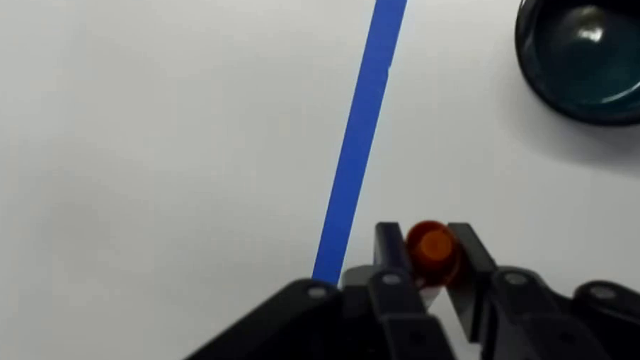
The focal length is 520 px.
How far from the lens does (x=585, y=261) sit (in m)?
0.362

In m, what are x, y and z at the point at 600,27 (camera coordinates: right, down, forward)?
(0.181, -0.098, 0.338)

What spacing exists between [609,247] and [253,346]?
335mm

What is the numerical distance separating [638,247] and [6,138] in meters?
0.578

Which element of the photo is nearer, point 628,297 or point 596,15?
point 628,297

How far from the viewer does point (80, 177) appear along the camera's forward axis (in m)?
0.511

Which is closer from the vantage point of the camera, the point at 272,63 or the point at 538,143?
the point at 538,143

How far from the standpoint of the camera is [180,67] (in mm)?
460

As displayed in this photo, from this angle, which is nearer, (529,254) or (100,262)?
(529,254)

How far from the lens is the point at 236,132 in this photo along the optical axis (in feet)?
1.468

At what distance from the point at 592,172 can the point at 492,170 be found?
0.215 feet

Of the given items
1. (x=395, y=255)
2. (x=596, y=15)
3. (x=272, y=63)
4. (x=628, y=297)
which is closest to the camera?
(x=628, y=297)

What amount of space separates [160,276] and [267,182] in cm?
14.7

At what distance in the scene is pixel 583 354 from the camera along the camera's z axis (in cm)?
9.1

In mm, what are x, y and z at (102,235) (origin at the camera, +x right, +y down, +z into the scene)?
(-213, 54, 510)

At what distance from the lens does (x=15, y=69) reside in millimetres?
525

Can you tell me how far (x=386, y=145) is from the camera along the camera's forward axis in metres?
0.403

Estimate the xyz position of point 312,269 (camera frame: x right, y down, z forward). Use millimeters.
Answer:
(-6, 76, 433)

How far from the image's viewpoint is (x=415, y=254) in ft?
0.497

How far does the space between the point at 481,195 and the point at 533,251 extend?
0.180 ft

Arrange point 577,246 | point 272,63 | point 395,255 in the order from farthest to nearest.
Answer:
1. point 272,63
2. point 577,246
3. point 395,255

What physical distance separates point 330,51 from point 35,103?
0.310 metres

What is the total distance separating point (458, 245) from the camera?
150 millimetres
